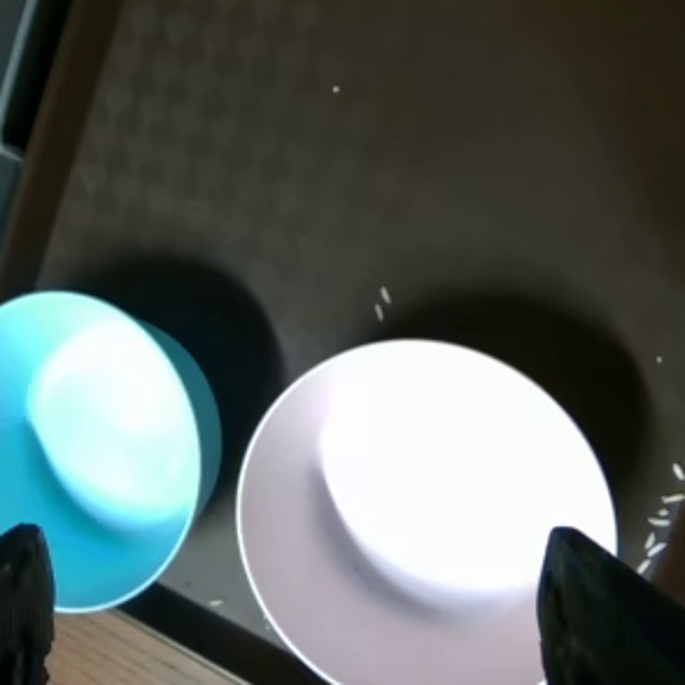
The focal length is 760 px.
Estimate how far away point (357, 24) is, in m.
0.290
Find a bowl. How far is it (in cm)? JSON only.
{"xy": [420, 467], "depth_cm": 27.1}
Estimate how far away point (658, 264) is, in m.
0.256
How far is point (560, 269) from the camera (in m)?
0.267
